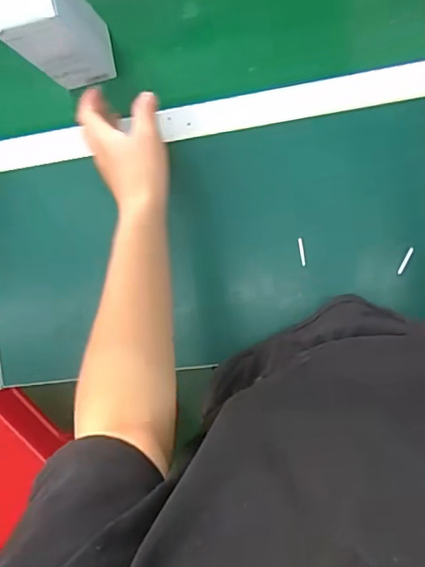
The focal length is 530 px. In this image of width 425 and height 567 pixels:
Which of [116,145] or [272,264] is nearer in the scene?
[116,145]

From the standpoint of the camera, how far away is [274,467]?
0.296m

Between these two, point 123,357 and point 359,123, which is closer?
point 123,357

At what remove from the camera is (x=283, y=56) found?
0.690m

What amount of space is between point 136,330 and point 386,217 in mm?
346

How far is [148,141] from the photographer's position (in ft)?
1.753

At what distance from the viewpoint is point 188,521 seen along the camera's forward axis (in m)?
0.249

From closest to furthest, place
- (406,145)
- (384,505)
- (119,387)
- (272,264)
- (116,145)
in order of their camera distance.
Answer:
(384,505)
(119,387)
(116,145)
(406,145)
(272,264)

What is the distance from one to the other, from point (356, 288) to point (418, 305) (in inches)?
3.15

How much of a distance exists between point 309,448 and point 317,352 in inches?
7.09

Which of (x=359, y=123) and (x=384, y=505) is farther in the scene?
(x=359, y=123)

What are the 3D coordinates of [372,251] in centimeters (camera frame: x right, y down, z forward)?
(19.7, -3.9, 64.7)

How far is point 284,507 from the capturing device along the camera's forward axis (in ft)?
0.843

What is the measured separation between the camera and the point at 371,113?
606mm

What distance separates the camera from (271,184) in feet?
2.155

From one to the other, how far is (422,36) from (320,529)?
575mm

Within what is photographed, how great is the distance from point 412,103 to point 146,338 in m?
0.392

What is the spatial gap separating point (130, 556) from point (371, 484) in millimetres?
125

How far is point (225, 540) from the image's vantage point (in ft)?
0.773

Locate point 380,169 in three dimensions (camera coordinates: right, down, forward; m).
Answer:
(0.197, -0.134, 0.623)

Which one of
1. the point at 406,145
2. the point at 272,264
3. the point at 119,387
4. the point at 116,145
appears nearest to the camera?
the point at 119,387

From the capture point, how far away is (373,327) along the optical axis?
516 mm

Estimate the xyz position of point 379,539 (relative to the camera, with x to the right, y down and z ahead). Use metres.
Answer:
(0.074, 0.113, 0.229)
